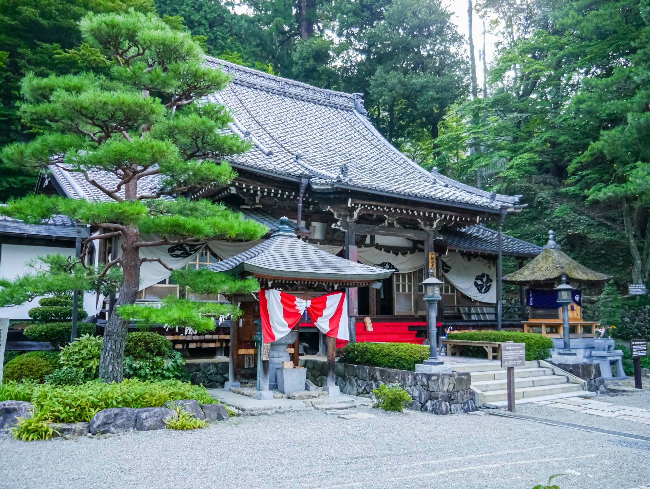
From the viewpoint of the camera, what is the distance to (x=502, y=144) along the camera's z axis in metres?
20.8

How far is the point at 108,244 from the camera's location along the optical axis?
12.1 m

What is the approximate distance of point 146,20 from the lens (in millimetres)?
7277

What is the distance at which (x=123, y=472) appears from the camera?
15.5ft

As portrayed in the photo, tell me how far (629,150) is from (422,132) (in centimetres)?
1253

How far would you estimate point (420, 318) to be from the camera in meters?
14.2

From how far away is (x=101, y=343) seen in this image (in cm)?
844

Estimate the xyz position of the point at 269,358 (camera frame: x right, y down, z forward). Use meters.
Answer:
(-1.03, 2.13, 9.21)

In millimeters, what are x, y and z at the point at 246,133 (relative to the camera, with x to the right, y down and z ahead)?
(-1937, -2732, 12148)

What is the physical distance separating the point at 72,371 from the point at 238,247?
4.21 m

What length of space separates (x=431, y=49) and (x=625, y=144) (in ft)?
44.7

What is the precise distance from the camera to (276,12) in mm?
27641

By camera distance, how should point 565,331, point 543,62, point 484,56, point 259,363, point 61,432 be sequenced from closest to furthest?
point 61,432, point 259,363, point 565,331, point 543,62, point 484,56

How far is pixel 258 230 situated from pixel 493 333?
698cm

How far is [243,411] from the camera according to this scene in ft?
25.8

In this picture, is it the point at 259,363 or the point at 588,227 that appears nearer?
the point at 259,363

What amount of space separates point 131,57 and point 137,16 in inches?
26.7

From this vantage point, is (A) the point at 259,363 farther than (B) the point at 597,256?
No

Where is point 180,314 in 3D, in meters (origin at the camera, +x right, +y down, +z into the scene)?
(-1.91, 0.93, 6.50)

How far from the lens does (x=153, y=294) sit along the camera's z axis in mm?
10891

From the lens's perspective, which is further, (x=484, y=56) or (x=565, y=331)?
(x=484, y=56)

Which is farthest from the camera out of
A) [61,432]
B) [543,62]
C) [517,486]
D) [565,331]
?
[543,62]

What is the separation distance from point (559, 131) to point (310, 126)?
9.93 meters
